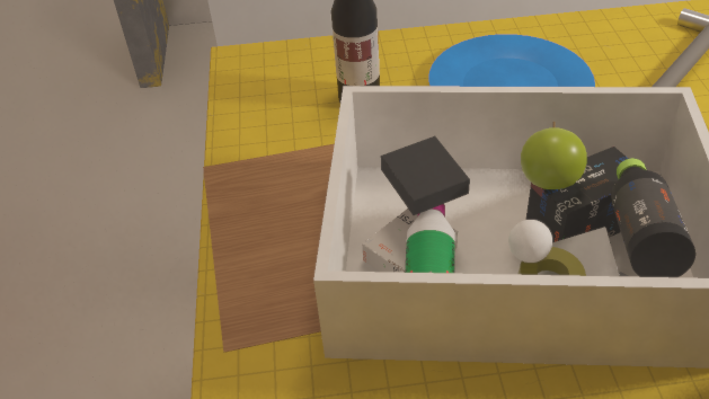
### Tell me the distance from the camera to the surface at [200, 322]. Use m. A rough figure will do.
0.81

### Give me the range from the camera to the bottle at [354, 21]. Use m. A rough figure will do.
0.97

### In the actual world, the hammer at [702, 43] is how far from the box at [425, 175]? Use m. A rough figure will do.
0.56

